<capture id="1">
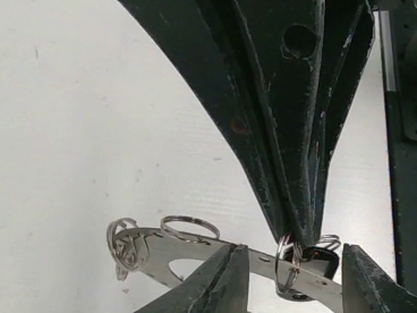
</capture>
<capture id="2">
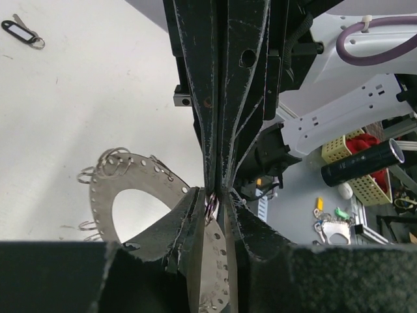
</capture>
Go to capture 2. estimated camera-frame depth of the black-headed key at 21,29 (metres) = 0.445
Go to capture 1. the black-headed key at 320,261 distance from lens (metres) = 0.173
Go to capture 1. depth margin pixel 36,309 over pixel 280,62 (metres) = 0.278
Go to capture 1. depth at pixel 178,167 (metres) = 0.458
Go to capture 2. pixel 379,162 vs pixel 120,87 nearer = pixel 120,87
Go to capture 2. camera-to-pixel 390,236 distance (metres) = 2.845
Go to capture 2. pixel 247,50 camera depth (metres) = 0.157
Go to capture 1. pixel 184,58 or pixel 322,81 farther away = pixel 322,81
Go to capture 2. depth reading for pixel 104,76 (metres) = 0.508
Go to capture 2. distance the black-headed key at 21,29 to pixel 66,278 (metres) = 0.539
